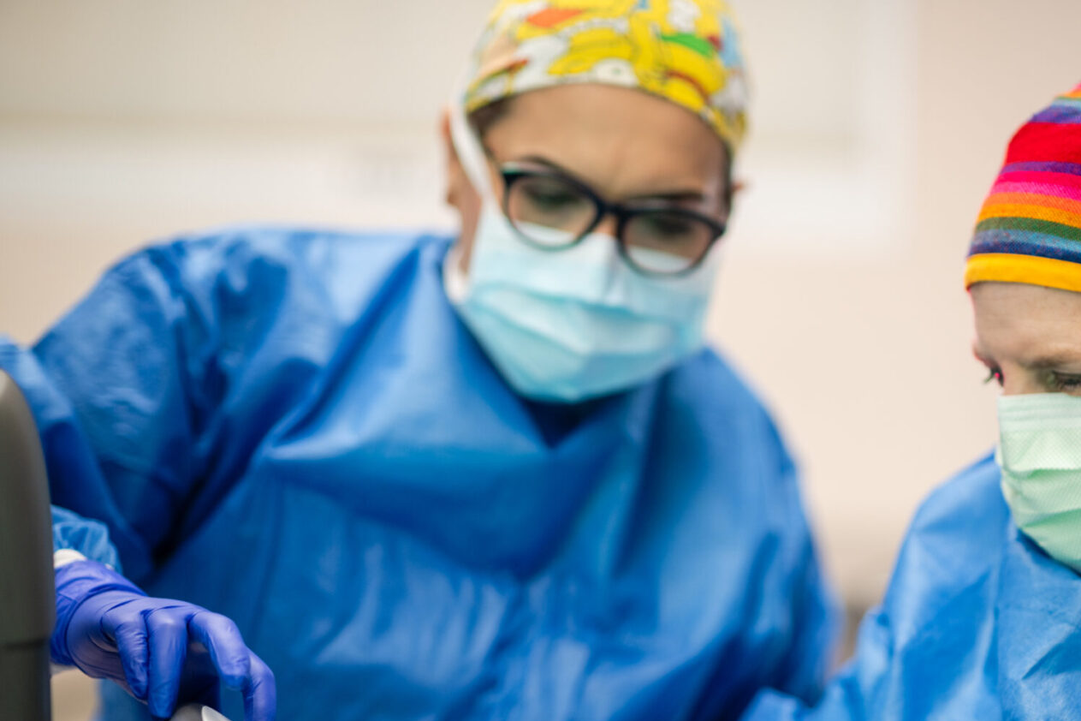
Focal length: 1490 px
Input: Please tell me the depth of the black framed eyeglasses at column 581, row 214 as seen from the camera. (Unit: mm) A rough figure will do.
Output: 962 millimeters.
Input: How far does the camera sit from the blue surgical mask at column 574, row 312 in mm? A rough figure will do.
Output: 959 millimeters.
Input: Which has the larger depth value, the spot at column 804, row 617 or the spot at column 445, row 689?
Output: The spot at column 804, row 617.
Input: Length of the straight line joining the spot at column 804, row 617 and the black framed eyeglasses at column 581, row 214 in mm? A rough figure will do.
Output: 341 millimeters.
